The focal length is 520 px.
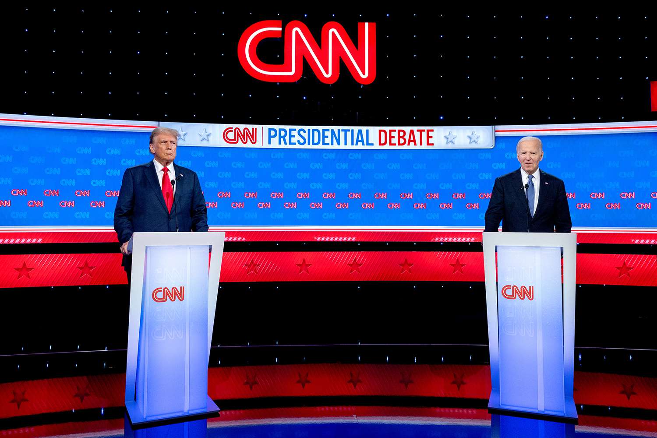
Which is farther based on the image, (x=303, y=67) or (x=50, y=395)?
(x=303, y=67)

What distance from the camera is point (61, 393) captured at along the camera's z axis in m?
3.47

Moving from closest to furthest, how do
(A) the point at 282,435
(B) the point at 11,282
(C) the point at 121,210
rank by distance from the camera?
1. (A) the point at 282,435
2. (C) the point at 121,210
3. (B) the point at 11,282

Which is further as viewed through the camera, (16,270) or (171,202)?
(16,270)

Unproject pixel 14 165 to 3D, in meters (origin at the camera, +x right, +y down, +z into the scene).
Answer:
(-2.91, -0.49, 4.79)

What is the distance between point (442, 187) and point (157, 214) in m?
3.12

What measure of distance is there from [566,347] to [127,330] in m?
4.13

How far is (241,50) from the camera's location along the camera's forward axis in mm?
5168

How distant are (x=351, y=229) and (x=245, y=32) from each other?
88.9 inches

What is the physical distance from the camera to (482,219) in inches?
210

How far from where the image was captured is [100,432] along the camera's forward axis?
8.96ft

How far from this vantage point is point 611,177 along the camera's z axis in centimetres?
521

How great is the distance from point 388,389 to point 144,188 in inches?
83.4

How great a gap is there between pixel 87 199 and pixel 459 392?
3.79 m

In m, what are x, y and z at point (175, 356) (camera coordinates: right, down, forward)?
(-0.85, 0.76, 2.86)

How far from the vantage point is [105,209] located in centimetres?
502

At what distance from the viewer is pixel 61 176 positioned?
493 centimetres

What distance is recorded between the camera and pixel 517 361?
9.76ft

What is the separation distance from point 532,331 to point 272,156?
3.22 meters

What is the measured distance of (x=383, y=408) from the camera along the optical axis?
3178mm

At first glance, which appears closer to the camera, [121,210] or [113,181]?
[121,210]

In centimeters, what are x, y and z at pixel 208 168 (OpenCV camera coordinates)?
(-121, -51, 524)

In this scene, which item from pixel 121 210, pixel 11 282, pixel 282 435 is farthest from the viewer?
pixel 11 282
